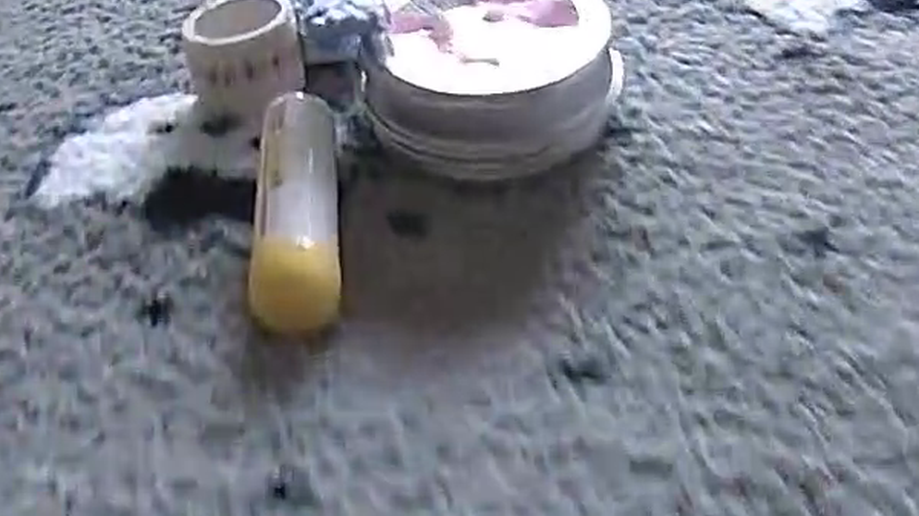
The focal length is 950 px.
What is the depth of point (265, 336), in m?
0.207
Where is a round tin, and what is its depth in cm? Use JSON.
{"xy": [495, 69], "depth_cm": 22.4}
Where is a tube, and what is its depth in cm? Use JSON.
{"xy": [296, 219], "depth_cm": 21.2}
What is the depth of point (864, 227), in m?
0.205
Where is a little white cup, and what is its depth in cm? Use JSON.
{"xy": [242, 54], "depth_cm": 25.2}
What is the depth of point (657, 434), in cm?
17.5
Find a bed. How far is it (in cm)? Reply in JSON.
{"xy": [737, 365], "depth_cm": 18.4}
